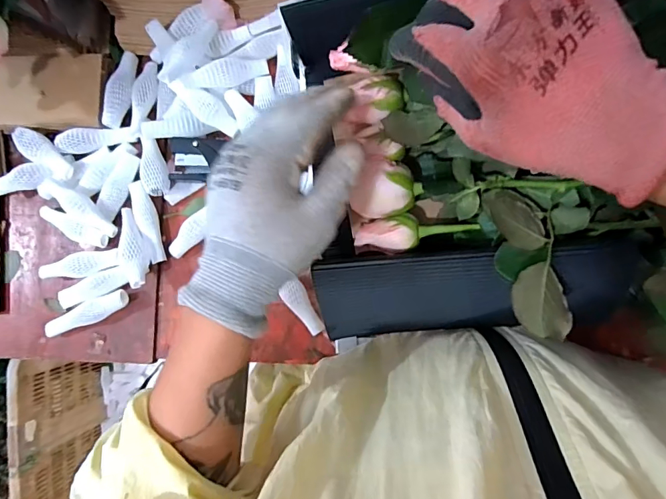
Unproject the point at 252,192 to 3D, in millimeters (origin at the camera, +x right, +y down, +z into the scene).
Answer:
(-44, -31, 234)

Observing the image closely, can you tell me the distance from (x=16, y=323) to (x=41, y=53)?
0.998ft

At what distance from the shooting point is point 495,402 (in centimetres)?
23.7

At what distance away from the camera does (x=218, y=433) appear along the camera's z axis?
0.262 m

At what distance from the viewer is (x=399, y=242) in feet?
1.018

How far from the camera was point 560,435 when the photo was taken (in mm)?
218

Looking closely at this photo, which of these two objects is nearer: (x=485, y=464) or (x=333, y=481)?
(x=485, y=464)

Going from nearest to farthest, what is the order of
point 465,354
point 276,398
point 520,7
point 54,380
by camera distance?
point 520,7
point 465,354
point 276,398
point 54,380

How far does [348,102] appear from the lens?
26.4cm

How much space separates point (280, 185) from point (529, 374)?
17.9cm

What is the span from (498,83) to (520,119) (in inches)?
0.77

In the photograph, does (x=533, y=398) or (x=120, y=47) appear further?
(x=120, y=47)

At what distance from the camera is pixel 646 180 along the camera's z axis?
0.631 feet

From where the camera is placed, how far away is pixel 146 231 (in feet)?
1.569

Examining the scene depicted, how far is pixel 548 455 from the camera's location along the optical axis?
0.209 m

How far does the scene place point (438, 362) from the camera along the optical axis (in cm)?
29.1

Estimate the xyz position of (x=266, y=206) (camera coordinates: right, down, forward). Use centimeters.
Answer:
(-3.6, -2.3, 23.5)

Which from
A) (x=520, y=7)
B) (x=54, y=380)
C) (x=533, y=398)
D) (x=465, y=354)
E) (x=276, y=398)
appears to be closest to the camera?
(x=520, y=7)

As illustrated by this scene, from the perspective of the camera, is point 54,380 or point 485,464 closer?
point 485,464

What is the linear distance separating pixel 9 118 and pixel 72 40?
0.399 feet

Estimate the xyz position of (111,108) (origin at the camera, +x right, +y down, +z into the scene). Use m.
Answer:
(-0.249, -0.158, 0.486)

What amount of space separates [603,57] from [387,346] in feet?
0.805

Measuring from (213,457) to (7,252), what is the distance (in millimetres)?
418
